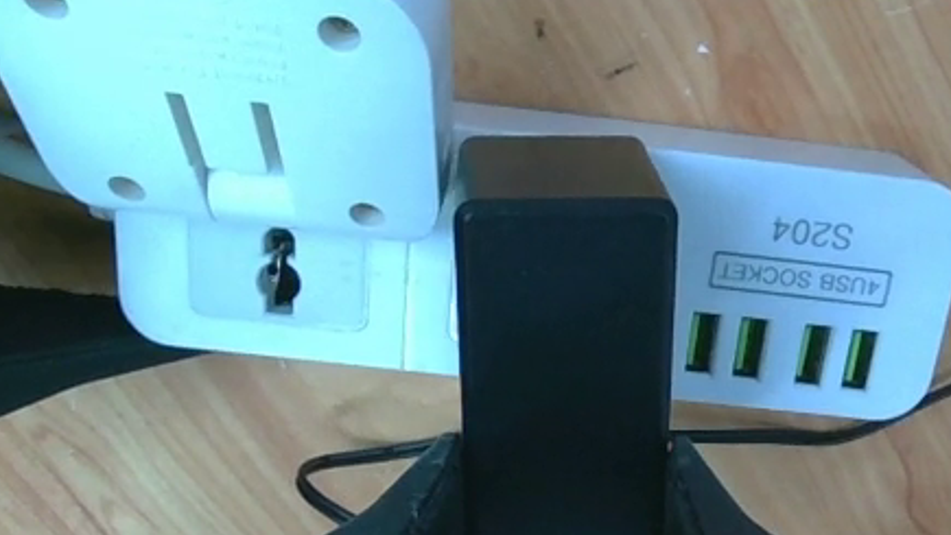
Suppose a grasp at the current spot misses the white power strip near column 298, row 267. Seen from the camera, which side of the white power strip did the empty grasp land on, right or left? right
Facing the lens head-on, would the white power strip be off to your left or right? right
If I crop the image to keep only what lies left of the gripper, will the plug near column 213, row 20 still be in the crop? yes
